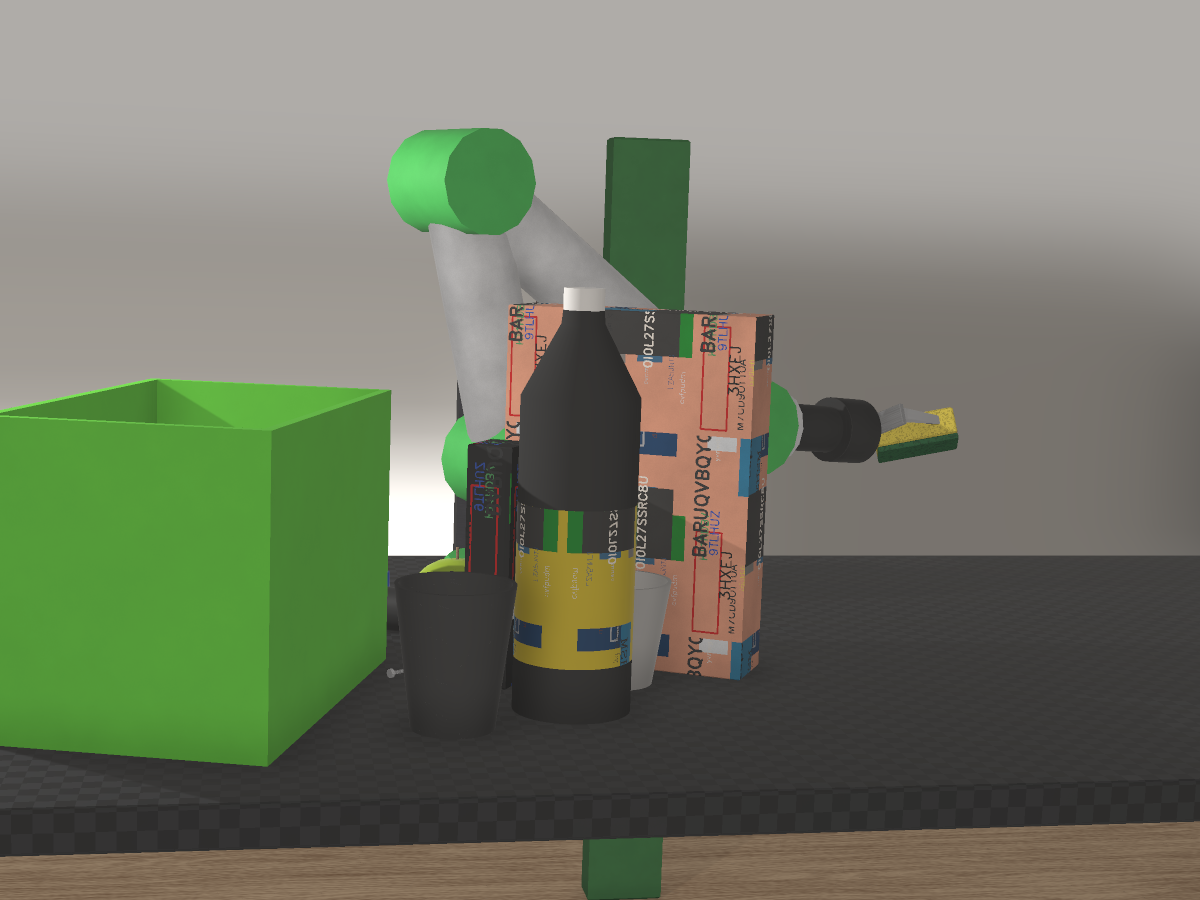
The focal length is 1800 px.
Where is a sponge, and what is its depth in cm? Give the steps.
Pixel: (919, 438)
Edge pixels: (880, 441), (956, 427)
Span in the image = sqrt((956 - 880)^2 + (441 - 427)^2) = 77 px
True span ≈ 8.5 cm
Distance = focal length * true span / span in the image = 1800 * 8.5 / 77 = 198.7 cm
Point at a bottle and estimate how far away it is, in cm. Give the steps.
Pixel: (576, 524)
Edge pixels: (571, 723), (584, 287)
Span in the image = sqrt((584 - 571)^2 + (723 - 287)^2) = 436 px
True span ≈ 31.3 cm
Distance = focal length * true span / span in the image = 1800 * 31.3 / 436 = 129.2 cm
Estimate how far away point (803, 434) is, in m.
1.902
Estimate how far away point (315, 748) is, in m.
1.215
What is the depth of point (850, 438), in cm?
193.3
